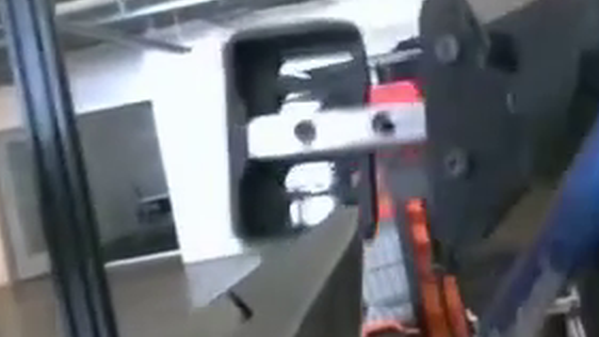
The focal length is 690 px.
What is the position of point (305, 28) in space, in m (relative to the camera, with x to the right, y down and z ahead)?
(0.002, -0.036, 0.175)

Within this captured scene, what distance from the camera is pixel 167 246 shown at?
18.661 ft

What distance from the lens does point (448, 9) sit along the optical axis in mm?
134

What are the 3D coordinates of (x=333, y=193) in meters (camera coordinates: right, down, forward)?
(0.009, 0.006, 0.180)

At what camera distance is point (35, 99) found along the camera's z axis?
639 millimetres

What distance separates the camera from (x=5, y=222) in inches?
230.23

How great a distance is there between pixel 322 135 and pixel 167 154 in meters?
5.552

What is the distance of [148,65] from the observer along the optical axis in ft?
18.437

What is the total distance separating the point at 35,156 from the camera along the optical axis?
25.34 inches

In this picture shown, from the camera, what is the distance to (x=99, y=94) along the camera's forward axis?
5658mm

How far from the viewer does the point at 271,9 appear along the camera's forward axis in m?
5.302

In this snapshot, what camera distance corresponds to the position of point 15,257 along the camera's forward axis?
583.9cm

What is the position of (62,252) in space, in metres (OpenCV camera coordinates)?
(-0.204, 0.072, 0.648)
